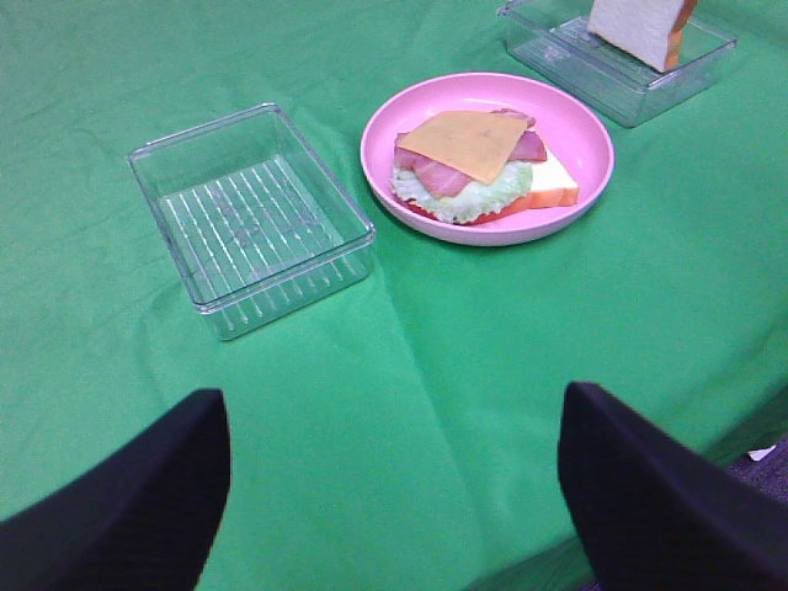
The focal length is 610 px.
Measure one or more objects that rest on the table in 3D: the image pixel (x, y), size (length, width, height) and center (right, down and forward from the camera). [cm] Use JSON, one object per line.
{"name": "clear plastic basket", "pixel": [256, 228], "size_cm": [19.0, 13.5, 4.8], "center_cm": [-11.3, -6.6, 47.8]}

